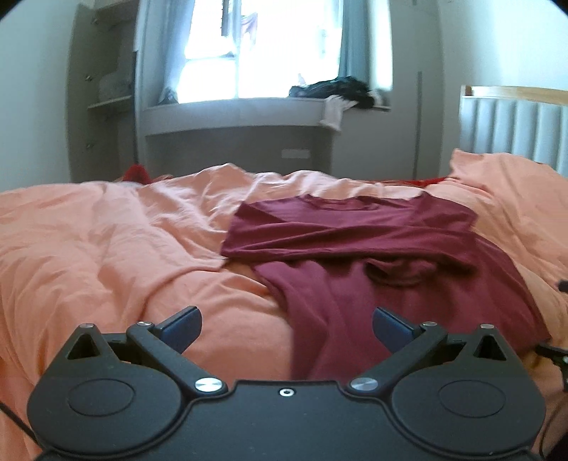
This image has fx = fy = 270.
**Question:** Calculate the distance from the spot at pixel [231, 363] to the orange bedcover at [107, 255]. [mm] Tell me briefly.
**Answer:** distance from the spot at pixel [231, 363] to the orange bedcover at [107, 255] is roughly 263 millimeters

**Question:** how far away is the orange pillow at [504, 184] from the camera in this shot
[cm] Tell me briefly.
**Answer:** From the lens, the orange pillow at [504, 184] is about 65 centimeters away.

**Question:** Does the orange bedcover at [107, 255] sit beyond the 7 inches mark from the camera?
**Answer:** Yes

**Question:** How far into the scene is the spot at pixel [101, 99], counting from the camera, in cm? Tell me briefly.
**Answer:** The distance between the lens and the spot at pixel [101, 99] is 153 centimeters.

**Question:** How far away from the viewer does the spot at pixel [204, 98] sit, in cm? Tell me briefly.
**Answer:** The spot at pixel [204, 98] has a depth from the camera of 216 centimeters.

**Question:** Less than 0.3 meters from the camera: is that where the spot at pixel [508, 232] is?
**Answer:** No

